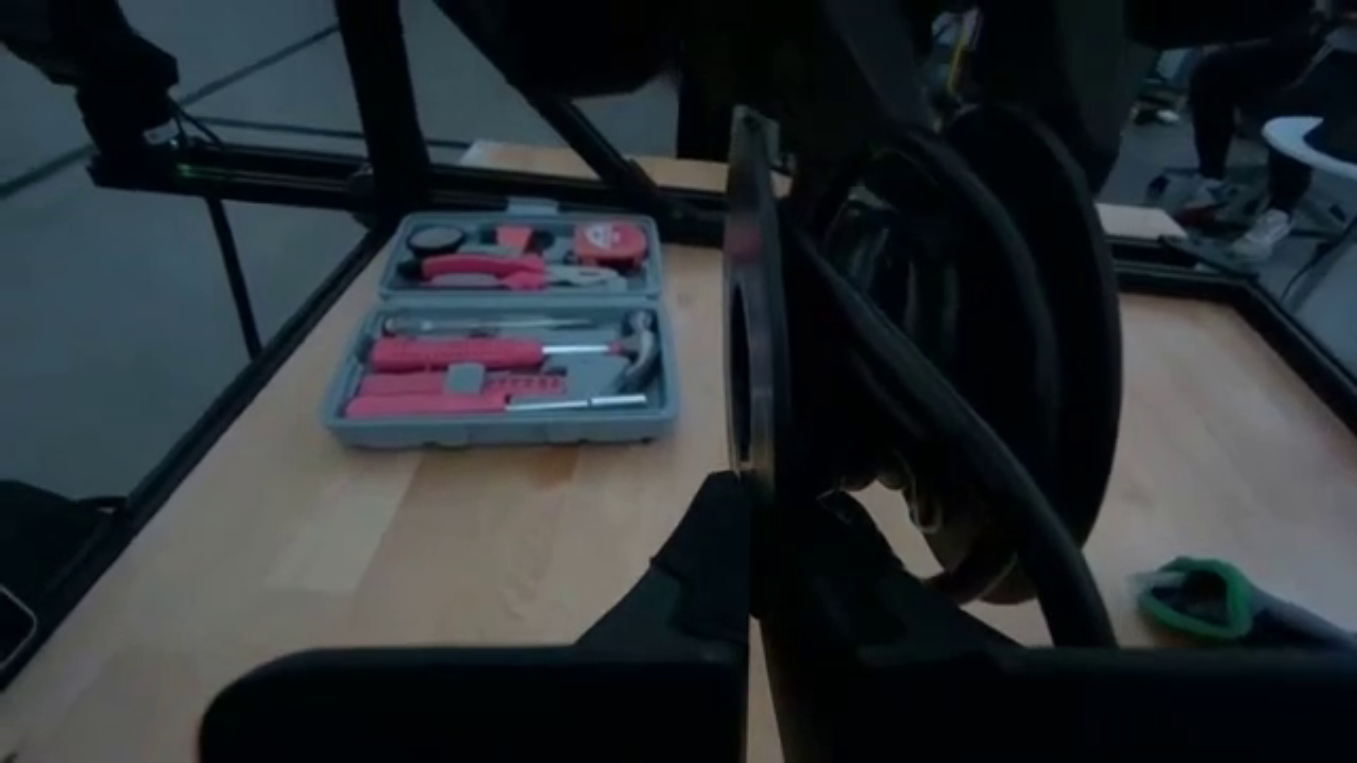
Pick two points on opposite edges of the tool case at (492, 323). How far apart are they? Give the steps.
Actual span ~ 20.1 cm
Endpoints: (358, 327), (666, 318)
Span in pixels = sqrt((666 - 358)**2 + (327 - 318)**2) = 308 px
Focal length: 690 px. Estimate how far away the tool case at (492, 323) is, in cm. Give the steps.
Distance = focal length * actual span / span in pixels = 690 * 20.1 / 308 = 45.0 cm
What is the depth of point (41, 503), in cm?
31.7
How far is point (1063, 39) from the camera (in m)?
0.11
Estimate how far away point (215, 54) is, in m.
3.27
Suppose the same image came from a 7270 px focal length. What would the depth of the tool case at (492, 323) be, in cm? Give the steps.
Distance = focal length * actual span / span in pixels = 7270 * 20.1 / 308 = 474.4 cm
